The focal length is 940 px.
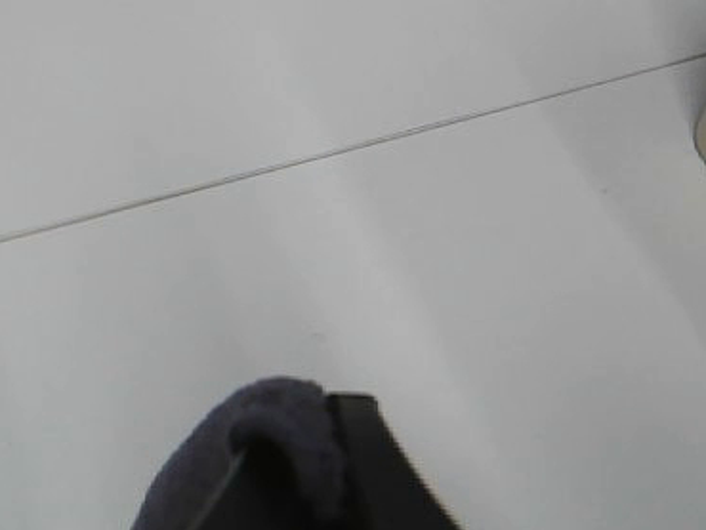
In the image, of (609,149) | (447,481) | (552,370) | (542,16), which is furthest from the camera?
(542,16)

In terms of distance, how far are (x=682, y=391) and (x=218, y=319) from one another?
28.4 cm

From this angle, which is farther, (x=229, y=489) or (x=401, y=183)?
(x=401, y=183)

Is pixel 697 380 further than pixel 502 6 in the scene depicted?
No

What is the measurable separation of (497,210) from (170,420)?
0.840 ft

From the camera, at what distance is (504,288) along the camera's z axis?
1.995 feet

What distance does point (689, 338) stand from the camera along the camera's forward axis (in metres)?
0.604

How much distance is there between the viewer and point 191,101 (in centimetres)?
65.6

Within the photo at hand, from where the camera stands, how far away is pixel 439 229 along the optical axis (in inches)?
24.59

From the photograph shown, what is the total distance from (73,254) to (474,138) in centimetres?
28.5

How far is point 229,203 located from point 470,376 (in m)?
0.191

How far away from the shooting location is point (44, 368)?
1.798 feet

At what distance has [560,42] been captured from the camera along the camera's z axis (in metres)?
0.718

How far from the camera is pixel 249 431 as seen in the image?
10.8cm

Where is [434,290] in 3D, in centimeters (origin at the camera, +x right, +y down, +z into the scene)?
(5.1, 1.6, 60.2)

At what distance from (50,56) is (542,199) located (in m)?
0.362

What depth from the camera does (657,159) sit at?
67.2cm

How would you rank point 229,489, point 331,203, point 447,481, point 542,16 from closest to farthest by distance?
point 229,489, point 447,481, point 331,203, point 542,16

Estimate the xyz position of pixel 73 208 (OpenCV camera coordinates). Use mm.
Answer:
(-181, -36, 603)

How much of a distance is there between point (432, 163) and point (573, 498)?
23.8 centimetres

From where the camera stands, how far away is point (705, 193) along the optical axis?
2.172 ft

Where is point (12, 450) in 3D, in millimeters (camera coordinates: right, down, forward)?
(-189, 103, 522)

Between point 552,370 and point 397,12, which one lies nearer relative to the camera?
point 552,370
